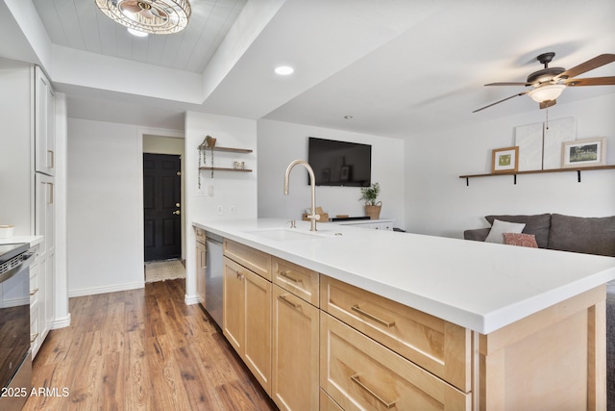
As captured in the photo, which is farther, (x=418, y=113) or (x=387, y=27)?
(x=418, y=113)

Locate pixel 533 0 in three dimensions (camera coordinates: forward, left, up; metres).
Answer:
(1.75, -1.32, 1.20)

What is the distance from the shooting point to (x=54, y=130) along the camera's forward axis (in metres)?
2.56

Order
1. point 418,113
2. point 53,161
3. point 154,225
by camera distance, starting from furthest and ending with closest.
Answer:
point 154,225 > point 418,113 > point 53,161

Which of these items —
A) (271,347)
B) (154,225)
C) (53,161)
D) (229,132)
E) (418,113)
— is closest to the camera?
(271,347)

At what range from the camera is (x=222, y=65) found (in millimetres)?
2346

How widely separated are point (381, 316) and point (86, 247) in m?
3.86

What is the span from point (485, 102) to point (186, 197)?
3632 millimetres

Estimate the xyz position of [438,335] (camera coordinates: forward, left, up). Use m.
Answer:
(0.69, -0.30, -0.30)

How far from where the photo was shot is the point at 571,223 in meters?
3.49

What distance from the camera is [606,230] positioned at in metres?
3.21

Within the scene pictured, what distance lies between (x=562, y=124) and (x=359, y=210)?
9.60 feet

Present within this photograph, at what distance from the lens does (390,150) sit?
5590 mm

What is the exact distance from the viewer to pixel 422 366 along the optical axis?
2.39 feet

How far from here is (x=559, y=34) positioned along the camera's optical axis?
2.11 meters

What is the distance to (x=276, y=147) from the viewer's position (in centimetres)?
432

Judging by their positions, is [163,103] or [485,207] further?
[485,207]

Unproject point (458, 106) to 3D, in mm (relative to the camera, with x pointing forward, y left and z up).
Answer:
(3715, -1880, 1229)

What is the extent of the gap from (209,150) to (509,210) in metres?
4.13

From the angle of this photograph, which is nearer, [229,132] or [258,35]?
[258,35]

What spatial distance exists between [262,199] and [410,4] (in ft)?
10.2

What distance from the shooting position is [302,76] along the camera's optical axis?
2.27 meters

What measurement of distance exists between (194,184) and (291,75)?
1.63m
